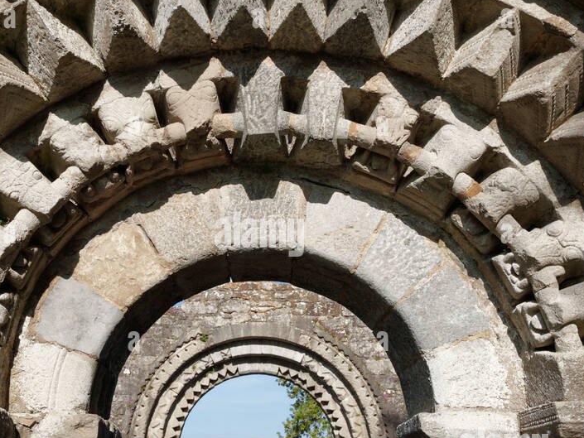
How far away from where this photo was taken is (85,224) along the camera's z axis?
374 centimetres

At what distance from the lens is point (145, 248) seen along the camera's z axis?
3730 mm

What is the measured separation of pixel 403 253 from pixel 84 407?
1.78 m

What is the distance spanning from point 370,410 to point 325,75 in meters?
8.94

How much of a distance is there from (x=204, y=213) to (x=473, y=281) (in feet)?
4.73

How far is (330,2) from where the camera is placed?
3.74 meters

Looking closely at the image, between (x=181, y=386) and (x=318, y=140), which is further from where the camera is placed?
(x=181, y=386)

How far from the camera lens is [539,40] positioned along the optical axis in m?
3.58

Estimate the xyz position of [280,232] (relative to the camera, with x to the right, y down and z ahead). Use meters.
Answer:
(-0.06, 0.07, 3.76)

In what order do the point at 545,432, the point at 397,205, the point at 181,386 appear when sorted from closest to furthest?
the point at 545,432, the point at 397,205, the point at 181,386

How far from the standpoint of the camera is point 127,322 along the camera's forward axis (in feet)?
12.1

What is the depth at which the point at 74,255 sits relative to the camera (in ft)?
12.1

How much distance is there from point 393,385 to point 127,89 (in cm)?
915

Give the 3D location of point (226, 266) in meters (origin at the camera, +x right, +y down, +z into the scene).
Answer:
(-0.36, 0.26, 3.88)

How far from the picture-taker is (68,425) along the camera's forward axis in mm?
3312

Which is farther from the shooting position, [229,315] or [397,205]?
[229,315]

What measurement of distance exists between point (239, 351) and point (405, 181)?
9.23 meters

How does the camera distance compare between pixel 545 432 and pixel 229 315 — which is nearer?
pixel 545 432

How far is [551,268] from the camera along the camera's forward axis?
342 cm

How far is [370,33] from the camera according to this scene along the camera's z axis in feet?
11.8

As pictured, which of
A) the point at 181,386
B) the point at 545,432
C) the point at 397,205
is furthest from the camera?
the point at 181,386

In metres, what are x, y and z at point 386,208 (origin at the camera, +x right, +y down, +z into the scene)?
(0.50, -0.05, 3.86)

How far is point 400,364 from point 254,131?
1.47 meters
